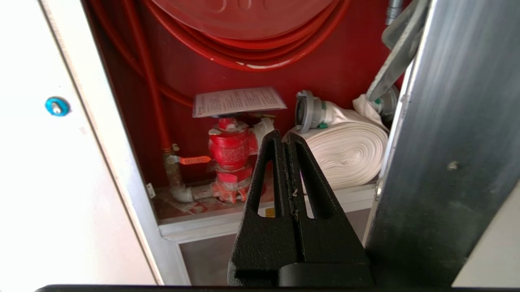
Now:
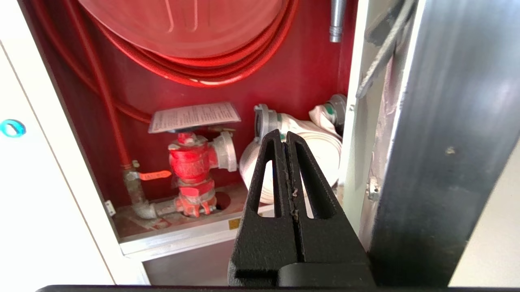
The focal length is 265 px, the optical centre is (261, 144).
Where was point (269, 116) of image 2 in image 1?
[313, 103]
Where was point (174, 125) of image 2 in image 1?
[218, 110]
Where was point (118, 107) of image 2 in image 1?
[160, 89]
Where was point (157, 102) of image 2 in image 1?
[198, 85]
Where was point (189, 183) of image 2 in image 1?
[227, 169]
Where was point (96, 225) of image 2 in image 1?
[133, 204]
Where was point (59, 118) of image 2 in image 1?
[107, 99]
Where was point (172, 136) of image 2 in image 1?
[213, 121]
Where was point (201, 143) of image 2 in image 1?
[242, 129]
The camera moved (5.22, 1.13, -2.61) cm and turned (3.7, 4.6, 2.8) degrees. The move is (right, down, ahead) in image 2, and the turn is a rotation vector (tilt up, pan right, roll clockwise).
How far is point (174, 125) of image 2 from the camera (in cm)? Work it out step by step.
In image 1: (218, 110)
Lens distortion: small
With the camera's turn undone = (218, 110) rotated by (-3.7, -4.6, -2.8) degrees = (195, 130)
Shift in x = 195 - 174 = 21 px
Pixels from centre = 195 - 261 = -66 px
Depth = (focal length * move right - pixels from centre * move ahead) / shift = (265 * 5.22 - (-66) * (-2.61)) / 21 = (1383.3 - 172.26) / 21 = 1211.04 / 21 = 57.7 cm
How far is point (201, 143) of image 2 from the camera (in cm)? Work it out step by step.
In image 1: (242, 129)
Lens distortion: small
With the camera's turn undone = (242, 129) rotated by (-3.7, -4.6, -2.8) degrees = (220, 148)
Shift in x = 220 - 201 = 19 px
Pixels from centre = 220 - 261 = -41 px
Depth = (focal length * move right - pixels from centre * move ahead) / shift = (265 * 5.22 - (-41) * (-2.61)) / 19 = (1383.3 - 107.01) / 19 = 1276.29 / 19 = 67.2 cm
